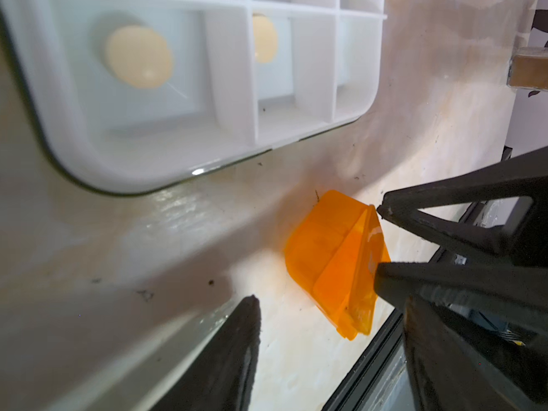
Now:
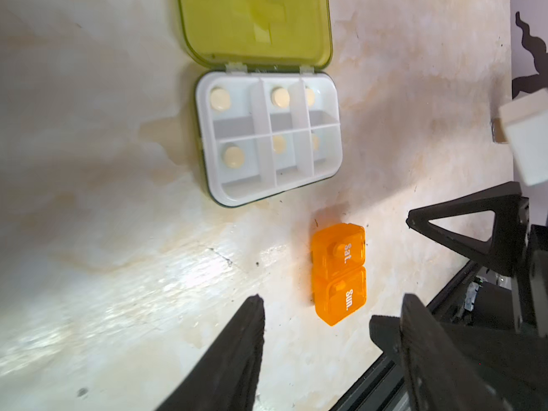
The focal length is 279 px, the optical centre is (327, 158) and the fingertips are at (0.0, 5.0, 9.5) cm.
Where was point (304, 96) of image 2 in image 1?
out of view
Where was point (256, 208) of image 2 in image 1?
[211, 184]
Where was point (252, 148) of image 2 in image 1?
[189, 37]
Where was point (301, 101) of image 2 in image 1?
out of view
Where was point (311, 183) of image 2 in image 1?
[324, 131]
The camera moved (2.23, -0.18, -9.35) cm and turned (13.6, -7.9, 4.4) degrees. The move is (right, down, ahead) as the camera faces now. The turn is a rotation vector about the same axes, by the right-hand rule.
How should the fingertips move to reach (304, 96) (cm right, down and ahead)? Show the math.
Same point in image 1: out of view, so can't triangulate
Depth ≈ 17.6 cm
Right of the camera ≈ -1.4 cm
Down from the camera ≈ -3.7 cm
Offset = (right, down, depth) − fingertips = (-1.4, -3.7, 17.6) − (0.0, 5.0, 9.5) = (-1.4, -8.7, 8.1) cm
Would the fingertips close on that exact spot? no
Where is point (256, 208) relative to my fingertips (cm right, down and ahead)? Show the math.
Same point in image 1: (211, 184)
Lens distortion: small
With the camera's turn undone = (211, 184) rotated by (-13.6, 7.9, -4.4) degrees = (254, 258)
Disparity in y = 258 − 208 = 50 px
Pixels from centre = 258 − 158 = 100 px
Depth = (focal length × move down − pixels from centre × move ahead) ÷ disparity = (279 × (-0.18) − 100 × (-9.35)) ÷ 50 = (-50.22 − (-935)) ÷ 50 = 884.78 ÷ 50 = 17.7 cm
Right of the camera ≈ -4.5 cm
Down from the camera ≈ 3.0 cm
Offset = (right, down, depth) − fingertips = (-4.5, 3.0, 17.7) − (0.0, 5.0, 9.5) = (-4.5, -2.0, 8.2) cm
Would the fingertips close on that exact spot? no
